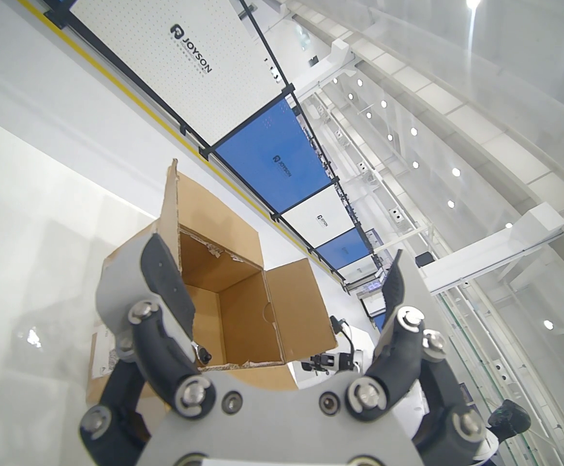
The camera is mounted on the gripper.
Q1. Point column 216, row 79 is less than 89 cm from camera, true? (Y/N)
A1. N.

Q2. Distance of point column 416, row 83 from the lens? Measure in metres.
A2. 5.194 m.

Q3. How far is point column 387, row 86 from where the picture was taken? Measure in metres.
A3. 6.038 m.

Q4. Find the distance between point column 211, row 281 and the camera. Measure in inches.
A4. 23.1 in.

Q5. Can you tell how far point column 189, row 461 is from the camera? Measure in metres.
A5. 0.046 m.

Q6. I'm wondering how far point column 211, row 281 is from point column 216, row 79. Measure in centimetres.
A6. 219.0 cm.

